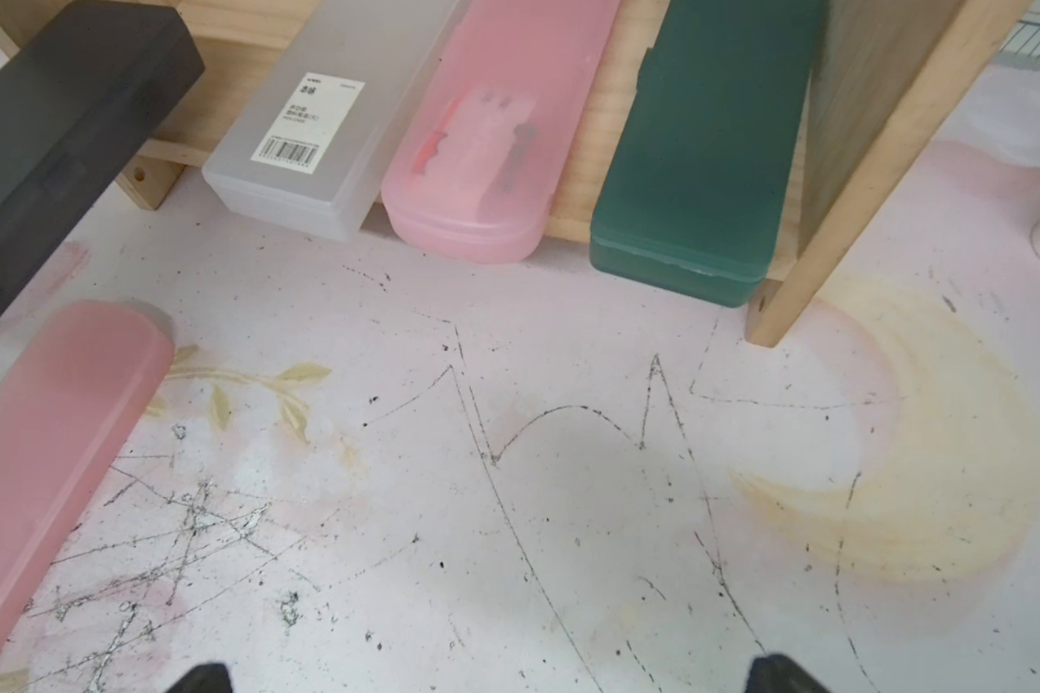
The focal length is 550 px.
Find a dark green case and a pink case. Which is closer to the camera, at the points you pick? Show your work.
Dark green case: at (707, 117), depth ≈ 23.3 cm
Pink case: at (504, 99), depth ≈ 25.6 cm
Comparison: 23.3 < 25.6
Closer to the camera: dark green case
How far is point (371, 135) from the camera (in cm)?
24.5
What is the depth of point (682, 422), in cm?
27.3
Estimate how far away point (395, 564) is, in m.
0.255
